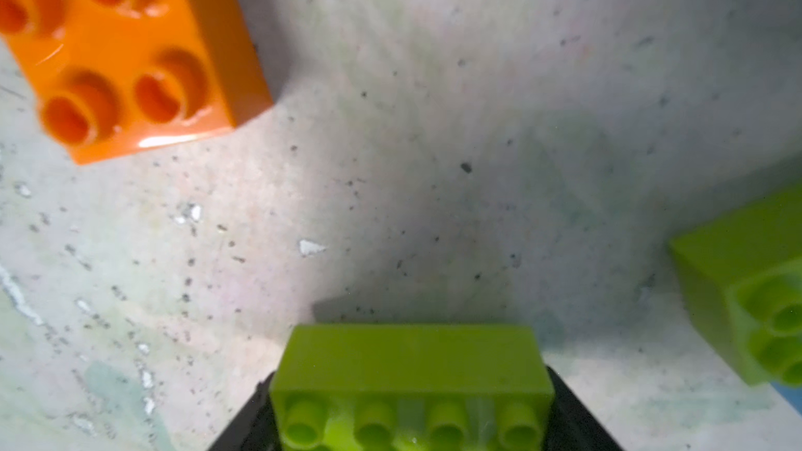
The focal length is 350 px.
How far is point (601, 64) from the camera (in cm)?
7.4
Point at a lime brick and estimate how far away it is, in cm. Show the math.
Location: (412, 361)
Opposite edges: (271, 403), (551, 403)
Apparent span = 551 - 271 = 280 px
Physical span ≈ 6.3 cm
Distance = focal length * physical span / apparent span = 350 * 6.3 / 280 = 7.9 cm
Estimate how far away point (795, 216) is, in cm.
7.8
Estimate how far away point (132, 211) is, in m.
0.088
